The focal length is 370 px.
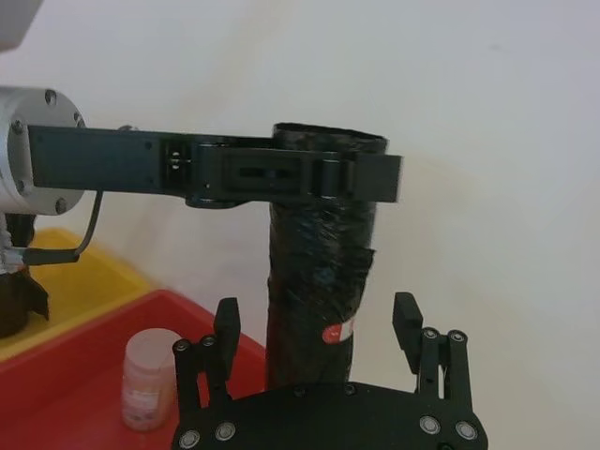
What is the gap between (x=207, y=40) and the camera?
1.131 ft

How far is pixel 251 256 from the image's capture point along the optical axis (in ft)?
1.211

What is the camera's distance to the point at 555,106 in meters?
0.234

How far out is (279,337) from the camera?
6.84 inches

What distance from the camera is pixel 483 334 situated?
11.18 inches

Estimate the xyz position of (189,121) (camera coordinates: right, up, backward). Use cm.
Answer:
(-11.3, 10.5, -37.1)

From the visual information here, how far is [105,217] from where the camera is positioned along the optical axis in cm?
45.9

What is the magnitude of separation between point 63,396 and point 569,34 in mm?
484

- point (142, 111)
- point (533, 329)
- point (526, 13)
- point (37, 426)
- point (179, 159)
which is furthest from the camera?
point (142, 111)

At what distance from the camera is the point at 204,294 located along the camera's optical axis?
409mm

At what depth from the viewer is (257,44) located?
0.323 metres

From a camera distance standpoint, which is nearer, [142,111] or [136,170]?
[136,170]

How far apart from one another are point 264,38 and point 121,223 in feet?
0.914

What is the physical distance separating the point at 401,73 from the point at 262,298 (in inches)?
9.50

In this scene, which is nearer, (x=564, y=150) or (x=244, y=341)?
(x=564, y=150)

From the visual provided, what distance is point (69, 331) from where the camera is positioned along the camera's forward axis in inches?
12.77

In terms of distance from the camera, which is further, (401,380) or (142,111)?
(142,111)

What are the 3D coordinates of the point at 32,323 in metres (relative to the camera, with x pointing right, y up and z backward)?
(-0.294, -0.108, -0.398)

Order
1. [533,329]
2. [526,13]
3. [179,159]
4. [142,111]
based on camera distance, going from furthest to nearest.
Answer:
[142,111] > [533,329] > [526,13] > [179,159]

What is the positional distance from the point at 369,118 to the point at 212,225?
0.194 metres

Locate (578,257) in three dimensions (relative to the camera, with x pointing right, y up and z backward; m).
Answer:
(0.185, -0.022, -0.243)

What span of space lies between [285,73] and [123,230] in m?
0.279

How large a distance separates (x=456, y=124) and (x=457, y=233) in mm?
81
